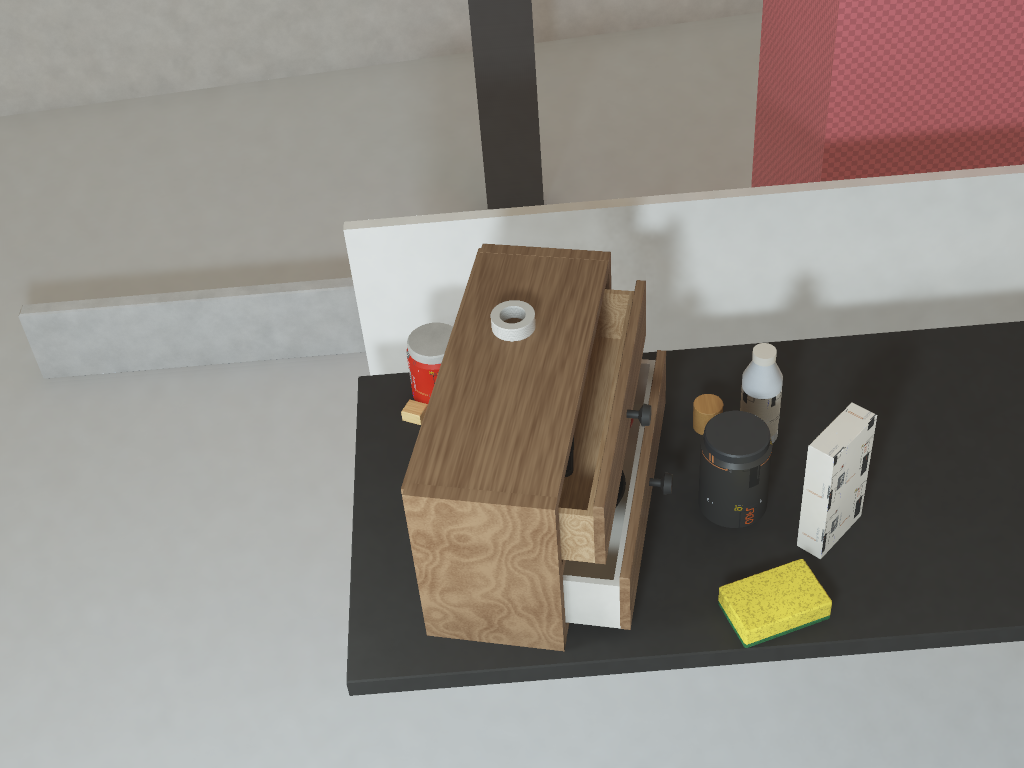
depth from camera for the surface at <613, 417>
roughly 5.3 feet
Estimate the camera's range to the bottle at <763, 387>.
roughly 5.9 feet
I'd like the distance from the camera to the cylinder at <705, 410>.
roughly 6.1 feet
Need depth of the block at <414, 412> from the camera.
roughly 6.4 feet
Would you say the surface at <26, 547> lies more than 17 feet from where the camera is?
no
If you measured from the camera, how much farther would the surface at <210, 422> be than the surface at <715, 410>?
roughly 4.6 feet
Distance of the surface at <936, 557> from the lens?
roughly 5.7 feet
